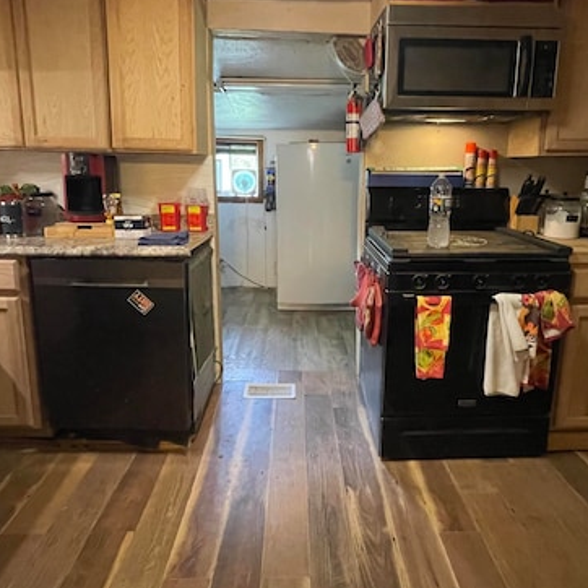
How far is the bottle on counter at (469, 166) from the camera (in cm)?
226.2
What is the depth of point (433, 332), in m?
1.748
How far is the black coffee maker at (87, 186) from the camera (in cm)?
219.1
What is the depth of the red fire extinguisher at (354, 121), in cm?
243.5
